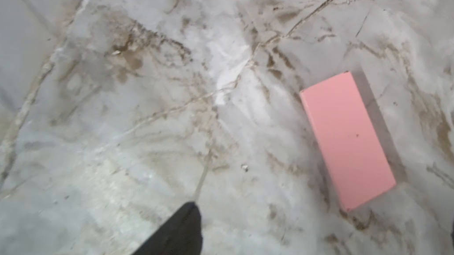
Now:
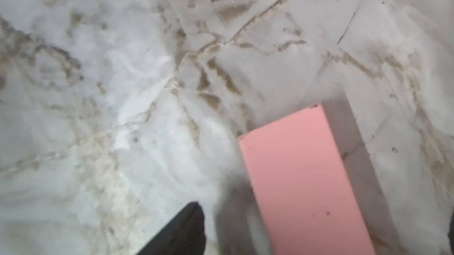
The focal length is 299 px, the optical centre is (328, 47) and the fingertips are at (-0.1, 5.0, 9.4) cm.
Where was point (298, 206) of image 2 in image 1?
[339, 132]
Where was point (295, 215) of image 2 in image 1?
[337, 136]
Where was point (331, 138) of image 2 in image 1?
[357, 91]
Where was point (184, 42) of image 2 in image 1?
[257, 36]
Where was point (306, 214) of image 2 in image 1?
[344, 136]
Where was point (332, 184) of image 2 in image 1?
[359, 120]
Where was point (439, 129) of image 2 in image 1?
[423, 90]
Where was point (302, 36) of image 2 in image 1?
[333, 32]
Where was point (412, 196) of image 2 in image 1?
[407, 132]
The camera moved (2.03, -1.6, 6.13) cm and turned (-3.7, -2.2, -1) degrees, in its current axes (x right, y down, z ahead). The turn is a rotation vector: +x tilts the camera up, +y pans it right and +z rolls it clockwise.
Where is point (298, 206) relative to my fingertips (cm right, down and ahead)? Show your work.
In image 1: (339, 132)
Lens distortion: small
Without the rotation = (339, 132) rotated by (3.7, 2.2, 1) degrees = (349, 112)
Shift in y = 112 − 206 = -94 px
Pixels from centre = 112 − 47 = 65 px
Depth = (focal length × move down − pixels from centre × move ahead) / shift = (299 × (-1.6) − 65 × 6.13) / (-94) = (-478.4 − 398.45) / (-94) = -876.85 / (-94) = 9.3 cm
Right of the camera ≈ -0.9 cm
Down from the camera ≈ 4.7 cm
From the fingertips = (right, down, depth) − fingertips = (-0.9, 4.7, 9.3) − (-0.1, 5.0, 9.4) = (-0.8, -0.3, -0.1) cm
Is that point where the fingertips would close? yes
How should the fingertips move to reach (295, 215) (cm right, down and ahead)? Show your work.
In image 1: (337, 136)
Lens distortion: small
Without the rotation = (337, 136) rotated by (3.7, 2.2, 1) degrees = (347, 116)
Shift in y = 116 − 215 = -99 px
Pixels from centre = 116 − 47 = 69 px
Depth = (focal length × move down − pixels from centre × move ahead) / shift = (299 × (-1.6) − 69 × 6.13) / (-99) = (-478.4 − 422.97) / (-99) = -901.37 / (-99) = 9.1 cm
Right of the camera ≈ -1.0 cm
Down from the camera ≈ 4.8 cm
From the fingertips = (right, down, depth) − fingertips = (-1.0, 4.8, 9.1) − (-0.1, 5.0, 9.4) = (-0.9, -0.2, -0.3) cm
Is that point where the fingertips would close? yes
